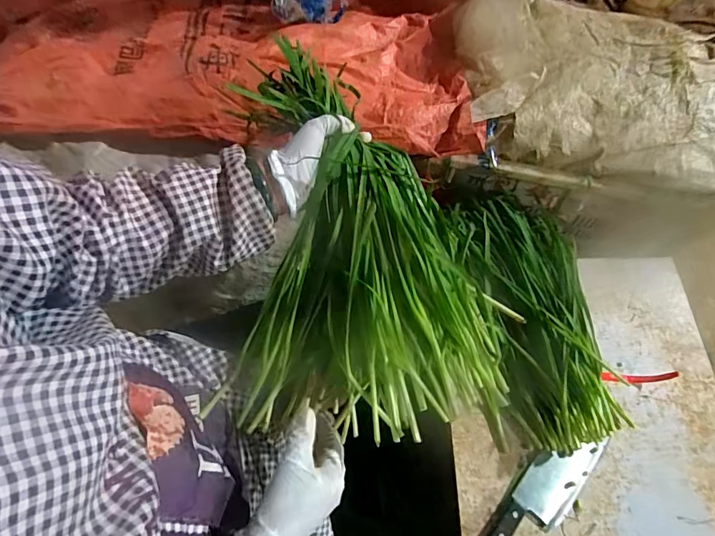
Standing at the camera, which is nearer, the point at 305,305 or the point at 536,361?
the point at 305,305

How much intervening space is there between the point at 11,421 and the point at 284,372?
0.26 meters

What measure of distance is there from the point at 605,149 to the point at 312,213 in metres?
0.53

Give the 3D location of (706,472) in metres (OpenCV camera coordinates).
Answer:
(0.482, 0.283, 0.564)

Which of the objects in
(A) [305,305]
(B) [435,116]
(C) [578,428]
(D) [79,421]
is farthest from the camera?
(B) [435,116]

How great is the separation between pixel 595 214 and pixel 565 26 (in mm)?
363

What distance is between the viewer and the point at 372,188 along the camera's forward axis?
0.46 m

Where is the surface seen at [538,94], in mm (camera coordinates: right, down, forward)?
(306, -292, 718)

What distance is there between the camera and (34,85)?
27.80 inches

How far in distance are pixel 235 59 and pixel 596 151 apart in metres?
0.61

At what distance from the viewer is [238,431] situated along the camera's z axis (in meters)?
0.48

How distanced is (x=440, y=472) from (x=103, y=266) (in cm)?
58.5

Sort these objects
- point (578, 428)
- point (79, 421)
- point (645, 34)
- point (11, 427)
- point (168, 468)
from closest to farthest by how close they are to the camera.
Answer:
point (11, 427) < point (79, 421) < point (168, 468) < point (578, 428) < point (645, 34)

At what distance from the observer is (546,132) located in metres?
0.70

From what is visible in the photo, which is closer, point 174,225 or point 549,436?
point 174,225

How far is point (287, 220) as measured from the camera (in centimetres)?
65.3

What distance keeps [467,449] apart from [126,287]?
481mm

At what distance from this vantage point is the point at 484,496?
0.56 metres

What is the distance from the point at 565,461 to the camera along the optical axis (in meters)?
0.57

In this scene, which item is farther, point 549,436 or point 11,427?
point 549,436

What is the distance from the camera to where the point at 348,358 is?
0.42 m

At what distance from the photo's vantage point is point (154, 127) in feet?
2.23

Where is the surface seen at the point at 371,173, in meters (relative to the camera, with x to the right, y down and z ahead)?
(0.016, -0.101, 0.462)
